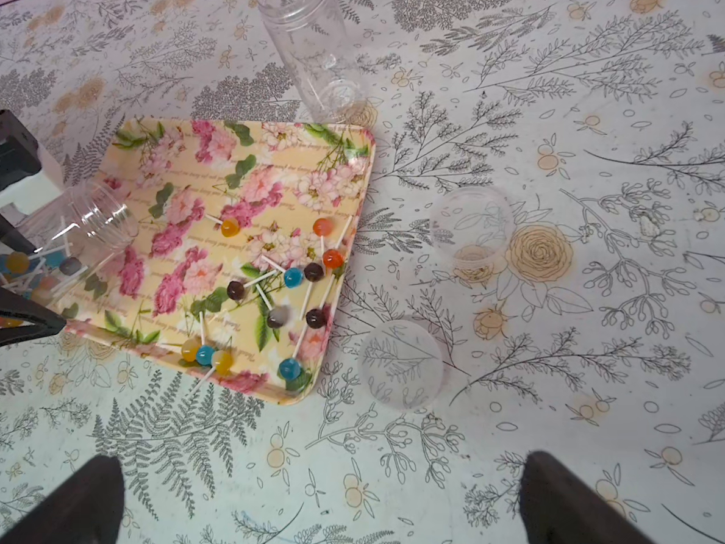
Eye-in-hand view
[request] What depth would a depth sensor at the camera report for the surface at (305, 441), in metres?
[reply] Depth: 0.286 m.
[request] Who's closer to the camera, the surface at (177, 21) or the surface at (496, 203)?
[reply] Pretty sure it's the surface at (496, 203).
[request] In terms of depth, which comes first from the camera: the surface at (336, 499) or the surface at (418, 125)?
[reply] The surface at (336, 499) is nearer.
